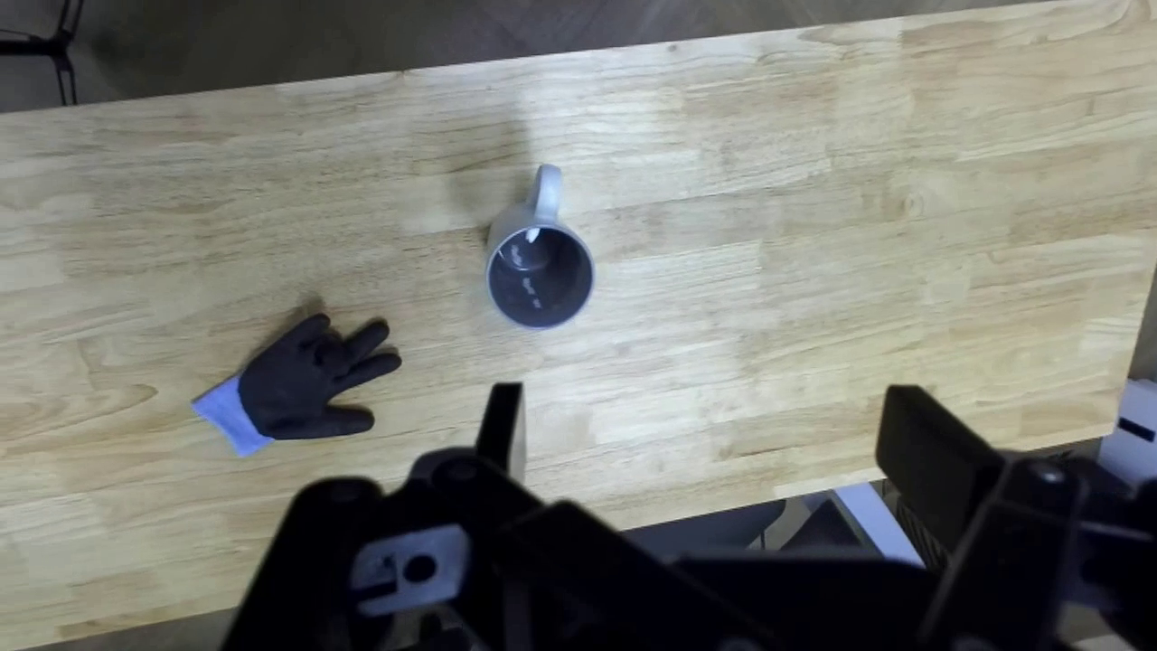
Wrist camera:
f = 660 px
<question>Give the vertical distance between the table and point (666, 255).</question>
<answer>Around 0.0 centimetres</answer>
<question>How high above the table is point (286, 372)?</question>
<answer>Around 1.9 centimetres</answer>
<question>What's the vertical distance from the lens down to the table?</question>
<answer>Around 60.5 centimetres</answer>
